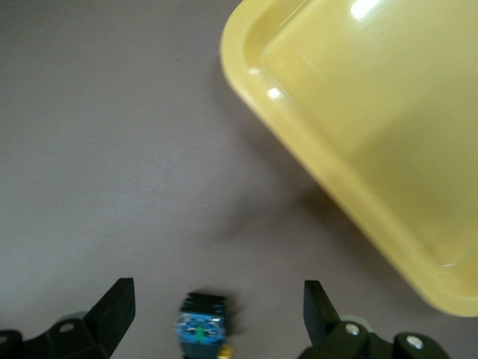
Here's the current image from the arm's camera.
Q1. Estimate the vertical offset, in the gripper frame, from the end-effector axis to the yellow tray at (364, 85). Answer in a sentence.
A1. The up/down offset of the yellow tray at (364, 85) from the tool axis, in the end effector's frame, is 12 cm up.

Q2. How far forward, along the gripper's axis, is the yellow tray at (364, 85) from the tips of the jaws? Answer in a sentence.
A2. The gripper's remaining advance to be level with the yellow tray at (364, 85) is 6 cm.

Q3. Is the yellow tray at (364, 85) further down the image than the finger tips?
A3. No.

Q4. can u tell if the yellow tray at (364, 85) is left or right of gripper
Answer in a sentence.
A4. To reach the yellow tray at (364, 85), the hand has to go right.

